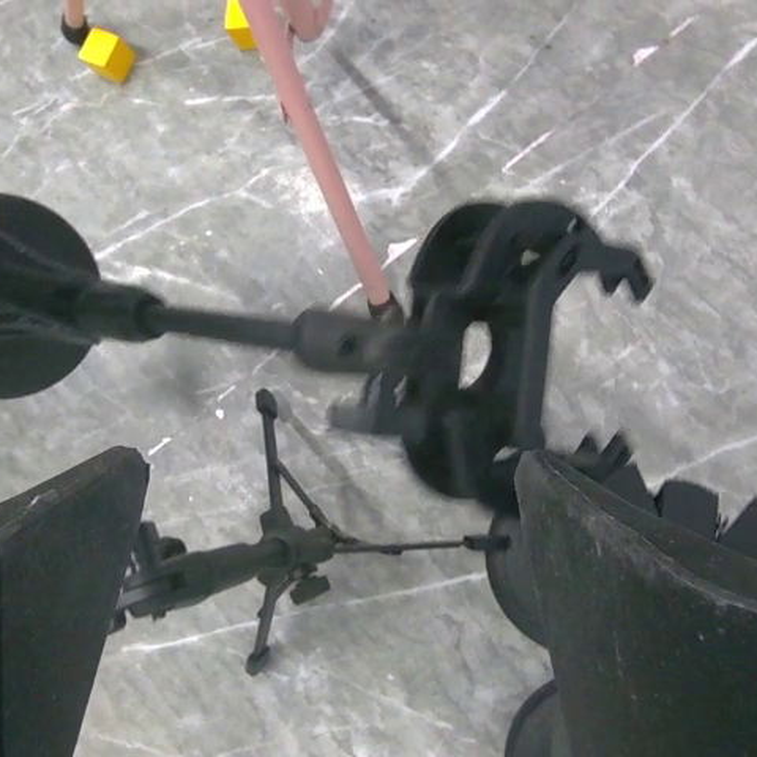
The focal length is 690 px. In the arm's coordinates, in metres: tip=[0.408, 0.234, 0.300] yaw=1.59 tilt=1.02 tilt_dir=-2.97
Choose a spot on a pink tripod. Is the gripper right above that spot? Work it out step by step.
Pink tripod: pixel (278, 43)
Spot straight below the gripper: (458, 463)
Offset right in the image ≈ -0.060 m
Offset up in the image ≈ 0.188 m
Image right, in the arm's axes = (cos(yaw), sin(yaw)) = (cos(1.59), sin(1.59)) = (-0.019, 1.000)
Image up, in the arm's axes = (-sin(yaw), cos(yaw)) = (-1.000, -0.019)
Move = offset right × image right + offset up × image up = -0.060 × (-0.019, 1.000) + 0.188 × (-1.000, -0.019) = (-0.187, -0.064) m
Target = tip + move = (0.408, 0.234) + (-0.187, -0.064) = (0.221, 0.170) m
Distance to move = √((-0.187)² + (-0.064)²) = 0.198 m
Lined up (within 0.02 m)? 0.198 ≥ 0.02, so no
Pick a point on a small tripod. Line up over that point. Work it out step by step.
Small tripod: pixel (175, 579)
Spot straight below the gripper: (458, 463)
Offset right in the image ≈ -0.088 m
Offset up in the image ≈ -0.043 m
Image right, in the arm's axes = (cos(yaw), sin(yaw)) = (cos(1.59), sin(1.59)) = (-0.019, 1.000)
Image up, in the arm's axes = (-sin(yaw), cos(yaw)) = (-1.000, -0.019)
Move = offset right × image right + offset up × image up = -0.088 × (-0.019, 1.000) + (-0.043) × (-1.000, -0.019) = (0.045, -0.087) m
Target = tip + move = (0.408, 0.234) + (0.045, -0.087) = (0.453, 0.147) m
Distance to move = √(0.045² + (-0.087)²) = 0.098 m
Lined up before the move (within 0.02 m)? 0.098 ≥ 0.02, so no
